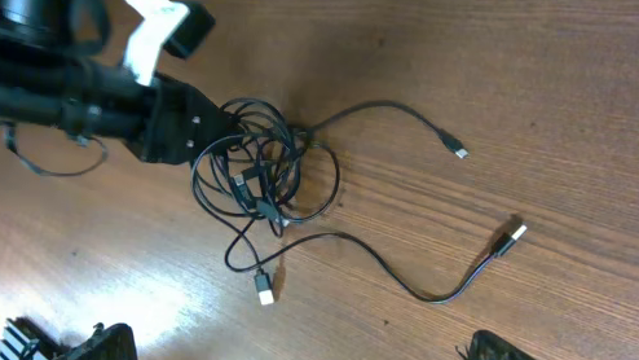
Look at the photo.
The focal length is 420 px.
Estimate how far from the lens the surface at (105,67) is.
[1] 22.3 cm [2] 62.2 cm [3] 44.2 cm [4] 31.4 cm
4
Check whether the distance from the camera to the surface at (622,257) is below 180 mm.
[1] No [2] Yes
1
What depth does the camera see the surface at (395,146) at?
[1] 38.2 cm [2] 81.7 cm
1
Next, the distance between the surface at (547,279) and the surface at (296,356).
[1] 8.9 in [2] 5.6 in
1
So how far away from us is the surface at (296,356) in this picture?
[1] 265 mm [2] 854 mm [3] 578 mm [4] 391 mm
4
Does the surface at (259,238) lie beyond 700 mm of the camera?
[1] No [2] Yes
1
